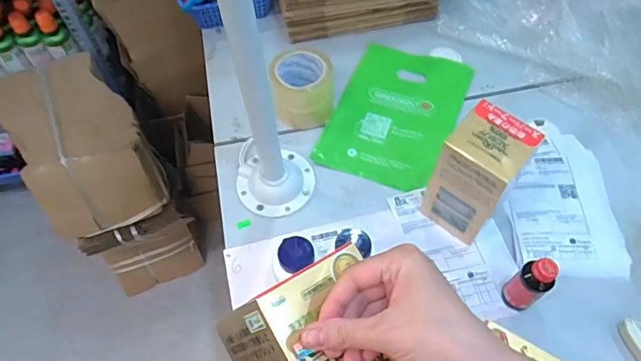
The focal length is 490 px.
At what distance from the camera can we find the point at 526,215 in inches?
29.30

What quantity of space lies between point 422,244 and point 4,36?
1.224m

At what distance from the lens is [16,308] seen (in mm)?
1498

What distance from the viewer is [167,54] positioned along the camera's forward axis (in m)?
1.314

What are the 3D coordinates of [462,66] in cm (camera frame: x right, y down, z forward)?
(26.7, -21.5, 92.0)

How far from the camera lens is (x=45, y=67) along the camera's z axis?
134.0 cm

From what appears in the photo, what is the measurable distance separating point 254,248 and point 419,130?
1.136 ft

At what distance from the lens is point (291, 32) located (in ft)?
3.135

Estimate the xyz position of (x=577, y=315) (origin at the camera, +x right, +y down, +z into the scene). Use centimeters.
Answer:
(35.2, 18.5, 67.1)

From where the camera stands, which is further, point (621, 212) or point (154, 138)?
point (154, 138)

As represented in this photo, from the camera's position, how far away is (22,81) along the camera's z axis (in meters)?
1.154

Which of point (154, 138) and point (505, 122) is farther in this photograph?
point (154, 138)

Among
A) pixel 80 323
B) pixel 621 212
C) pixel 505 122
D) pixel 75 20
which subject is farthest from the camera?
pixel 80 323

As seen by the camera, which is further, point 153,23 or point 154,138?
point 154,138

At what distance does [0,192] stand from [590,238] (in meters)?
1.817

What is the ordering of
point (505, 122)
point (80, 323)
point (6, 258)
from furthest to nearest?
point (6, 258) → point (80, 323) → point (505, 122)

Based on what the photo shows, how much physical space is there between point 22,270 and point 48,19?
80.7cm

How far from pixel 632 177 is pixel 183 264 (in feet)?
3.839

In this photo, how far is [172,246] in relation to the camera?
1441 mm

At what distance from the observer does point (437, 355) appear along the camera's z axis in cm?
27.9

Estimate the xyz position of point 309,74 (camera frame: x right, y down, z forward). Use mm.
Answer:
(-20, -188, 867)

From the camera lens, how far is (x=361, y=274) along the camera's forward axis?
31.7cm

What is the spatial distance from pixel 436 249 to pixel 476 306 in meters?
0.098
